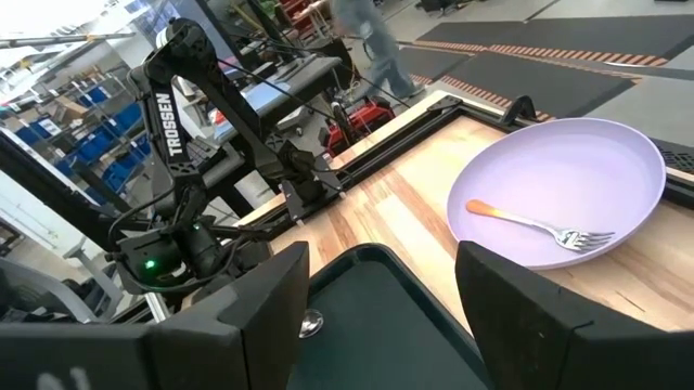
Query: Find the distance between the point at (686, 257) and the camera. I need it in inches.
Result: 13.3
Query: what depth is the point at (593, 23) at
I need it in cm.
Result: 269.6
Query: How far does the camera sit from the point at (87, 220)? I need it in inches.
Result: 23.9
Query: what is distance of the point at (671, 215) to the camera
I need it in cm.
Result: 37.4
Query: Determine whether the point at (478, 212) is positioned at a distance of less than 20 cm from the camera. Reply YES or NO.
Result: NO
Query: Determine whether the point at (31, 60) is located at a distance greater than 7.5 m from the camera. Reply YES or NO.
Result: NO
